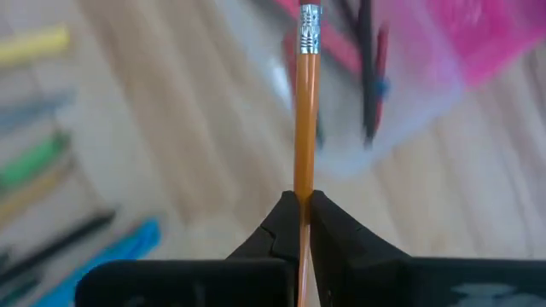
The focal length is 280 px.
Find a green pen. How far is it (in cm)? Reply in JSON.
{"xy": [26, 166], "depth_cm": 17.2}
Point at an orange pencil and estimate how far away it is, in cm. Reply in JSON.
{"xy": [308, 73], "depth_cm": 9.3}
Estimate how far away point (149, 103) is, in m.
0.196
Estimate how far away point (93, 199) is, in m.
0.186
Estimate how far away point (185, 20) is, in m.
0.202
